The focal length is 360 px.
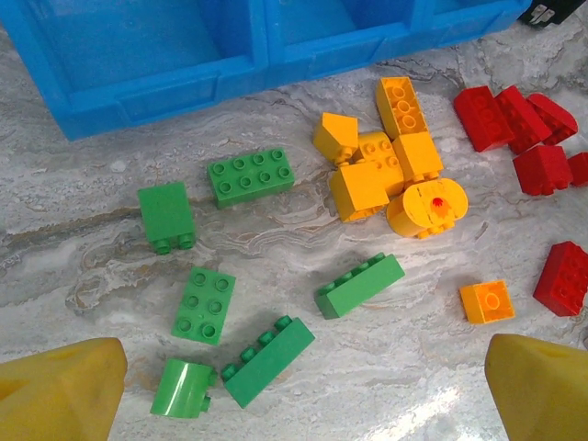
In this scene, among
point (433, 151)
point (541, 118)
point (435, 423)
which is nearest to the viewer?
point (435, 423)

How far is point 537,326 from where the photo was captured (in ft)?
1.059

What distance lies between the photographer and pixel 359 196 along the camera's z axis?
0.286m

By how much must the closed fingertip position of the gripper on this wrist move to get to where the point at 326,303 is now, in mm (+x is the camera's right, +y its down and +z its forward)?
(19, 25, 169)

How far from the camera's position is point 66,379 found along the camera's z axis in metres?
0.072

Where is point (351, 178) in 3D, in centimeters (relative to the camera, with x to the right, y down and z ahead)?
(4.2, -3.4, 28.9)

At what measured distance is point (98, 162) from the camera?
0.278 metres

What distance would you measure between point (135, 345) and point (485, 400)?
274 millimetres

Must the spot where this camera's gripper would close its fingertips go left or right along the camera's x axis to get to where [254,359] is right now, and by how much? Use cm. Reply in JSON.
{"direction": "left", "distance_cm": 3.0}

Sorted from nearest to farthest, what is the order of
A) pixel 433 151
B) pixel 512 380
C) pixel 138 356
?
1. pixel 512 380
2. pixel 138 356
3. pixel 433 151

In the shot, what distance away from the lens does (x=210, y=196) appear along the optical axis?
290mm

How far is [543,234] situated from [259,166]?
0.290 meters

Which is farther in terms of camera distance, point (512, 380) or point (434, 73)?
point (434, 73)

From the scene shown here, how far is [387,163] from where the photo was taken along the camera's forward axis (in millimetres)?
315

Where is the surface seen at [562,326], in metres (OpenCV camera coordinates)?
(0.244, 0.097, 0.329)

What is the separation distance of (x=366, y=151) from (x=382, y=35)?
0.103 m

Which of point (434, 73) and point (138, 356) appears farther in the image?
point (434, 73)

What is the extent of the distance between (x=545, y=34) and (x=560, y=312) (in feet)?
1.177

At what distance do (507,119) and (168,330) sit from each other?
37.4cm

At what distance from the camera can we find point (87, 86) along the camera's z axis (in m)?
0.290

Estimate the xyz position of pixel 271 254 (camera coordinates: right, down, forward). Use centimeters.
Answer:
(-2.1, 2.6, 28.7)

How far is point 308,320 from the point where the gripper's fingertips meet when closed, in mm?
190

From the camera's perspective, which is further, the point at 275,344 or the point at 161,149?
the point at 161,149

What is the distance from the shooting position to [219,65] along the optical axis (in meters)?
0.267

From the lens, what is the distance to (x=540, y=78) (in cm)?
43.0

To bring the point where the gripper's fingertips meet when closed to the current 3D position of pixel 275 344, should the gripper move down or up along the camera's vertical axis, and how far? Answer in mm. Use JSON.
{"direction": "down", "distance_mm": 46}

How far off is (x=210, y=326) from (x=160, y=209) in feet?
0.283
